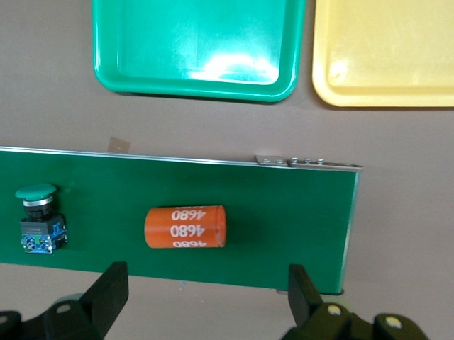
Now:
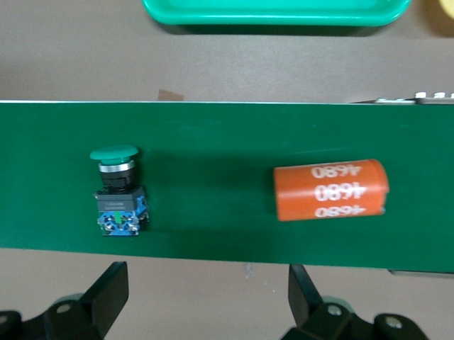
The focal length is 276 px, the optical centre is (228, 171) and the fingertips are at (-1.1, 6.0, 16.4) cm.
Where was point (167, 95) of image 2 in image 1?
[116, 142]
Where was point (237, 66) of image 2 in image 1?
[172, 122]
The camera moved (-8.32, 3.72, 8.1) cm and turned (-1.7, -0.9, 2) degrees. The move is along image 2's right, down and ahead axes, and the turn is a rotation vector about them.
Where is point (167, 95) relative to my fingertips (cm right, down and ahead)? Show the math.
Match in image 1: (116, 142)
Lens distortion: small
With the camera's turn undone = (116, 142) rotated by (1.7, 0.9, -2) degrees = (120, 138)
Shift in x = 120 - 167 = -47 px
Pixels from centre = 120 - 228 = -108 px
Depth = (focal length × move right - pixels from centre × move ahead) / shift = (276 × (-8.32) - (-108) × 8.1) / (-47) = (-2296.32 - (-874.8)) / (-47) = -1421.52 / (-47) = 30.2 cm
Right of the camera = (x - centre x) × depth / focal length = (167 - 228) × 30.2 / 276 = -6.7 cm
Down from the camera = (y - centre y) × depth / focal length = (95 - 171) × 30.2 / 276 = -8.3 cm
From the fingertips = (right, down, depth) - fingertips = (-6.7, -8.3, 30.2) - (-1.1, 6.0, 16.4) = (-5.6, -14.3, 13.8) cm
Between the fingers? no
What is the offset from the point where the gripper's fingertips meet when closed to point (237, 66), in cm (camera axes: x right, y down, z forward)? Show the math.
Match in image 1: (172, 122)
Lens distortion: small
With the camera's turn undone = (172, 122) rotated by (1.7, 0.9, -2) degrees = (174, 116)
Shift in x = 174 - 237 = -63 px
Pixels from centre = 174 - 228 = -54 px
Depth = (focal length × move right - pixels from centre × move ahead) / shift = (276 × (-8.32) - (-54) × 8.1) / (-63) = (-2296.32 - (-437.4)) / (-63) = -1858.92 / (-63) = 29.5 cm
Right of the camera = (x - centre x) × depth / focal length = (237 - 228) × 29.5 / 276 = 1.0 cm
Down from the camera = (y - centre y) × depth / focal length = (66 - 171) × 29.5 / 276 = -11.2 cm
From the fingertips = (right, down, depth) - fingertips = (1.0, -11.2, 29.5) - (-1.1, 6.0, 16.4) = (2.1, -17.2, 13.1) cm
Between the fingers? no
